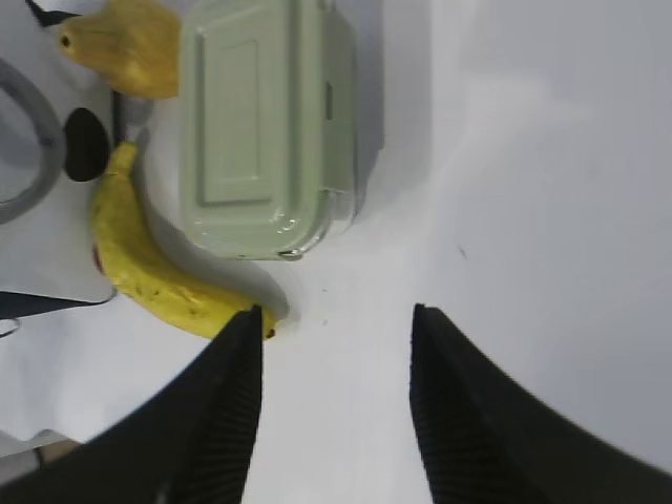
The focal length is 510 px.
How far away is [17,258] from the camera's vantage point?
356 millimetres

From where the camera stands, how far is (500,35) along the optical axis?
0.250 m

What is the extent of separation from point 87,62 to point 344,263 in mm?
199

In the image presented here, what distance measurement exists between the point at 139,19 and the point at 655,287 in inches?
12.79

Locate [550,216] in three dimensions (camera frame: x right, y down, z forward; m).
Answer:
(0.096, -0.007, 0.235)

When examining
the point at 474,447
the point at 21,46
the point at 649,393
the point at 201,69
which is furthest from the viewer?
the point at 21,46

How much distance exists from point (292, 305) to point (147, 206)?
157 millimetres

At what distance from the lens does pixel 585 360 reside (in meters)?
0.226

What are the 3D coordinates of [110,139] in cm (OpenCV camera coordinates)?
(-17.8, -7.3, 40.5)

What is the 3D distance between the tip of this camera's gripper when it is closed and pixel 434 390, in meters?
0.031

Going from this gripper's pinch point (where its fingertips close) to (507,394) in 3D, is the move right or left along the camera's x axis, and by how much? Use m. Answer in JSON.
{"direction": "right", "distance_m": 0.028}

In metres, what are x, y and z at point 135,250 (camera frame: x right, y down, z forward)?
(-0.141, 0.012, 0.361)

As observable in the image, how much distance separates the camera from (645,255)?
214 millimetres

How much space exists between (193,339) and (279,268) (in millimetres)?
96

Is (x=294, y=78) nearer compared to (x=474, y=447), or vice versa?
(x=474, y=447)

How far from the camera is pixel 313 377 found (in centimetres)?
30.9

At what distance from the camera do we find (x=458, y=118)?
261 mm

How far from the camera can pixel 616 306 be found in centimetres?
22.0

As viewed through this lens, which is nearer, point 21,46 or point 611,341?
point 611,341

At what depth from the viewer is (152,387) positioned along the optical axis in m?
0.395

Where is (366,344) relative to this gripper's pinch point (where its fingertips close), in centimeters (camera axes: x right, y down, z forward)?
(1.7, 3.7, 16.7)

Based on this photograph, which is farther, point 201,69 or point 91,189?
point 91,189

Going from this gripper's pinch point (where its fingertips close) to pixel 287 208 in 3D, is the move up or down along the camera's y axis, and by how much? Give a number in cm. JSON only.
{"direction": "up", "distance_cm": 3.7}

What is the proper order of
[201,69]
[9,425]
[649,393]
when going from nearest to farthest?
[649,393] → [201,69] → [9,425]

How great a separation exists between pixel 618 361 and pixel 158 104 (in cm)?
34.4

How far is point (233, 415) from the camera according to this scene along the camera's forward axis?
0.298ft

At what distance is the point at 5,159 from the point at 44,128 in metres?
0.029
